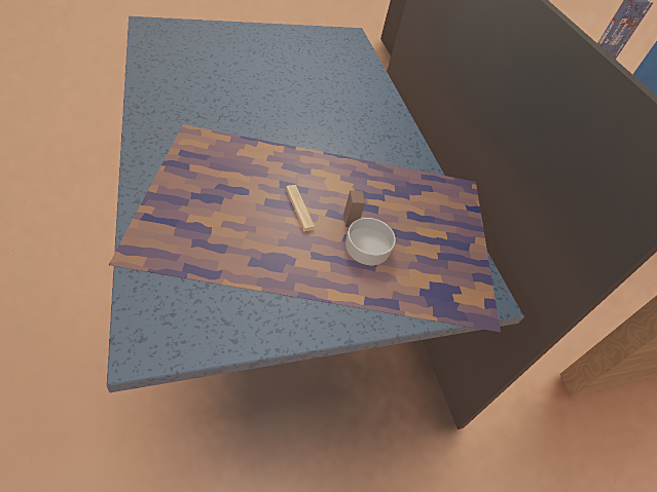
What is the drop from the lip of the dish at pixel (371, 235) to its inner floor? 1.1 in
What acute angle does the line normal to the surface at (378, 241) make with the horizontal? 90 degrees
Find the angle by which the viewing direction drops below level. 51 degrees
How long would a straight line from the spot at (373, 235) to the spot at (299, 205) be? 6.4 in
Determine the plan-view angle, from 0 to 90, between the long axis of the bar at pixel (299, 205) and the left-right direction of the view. 69 degrees
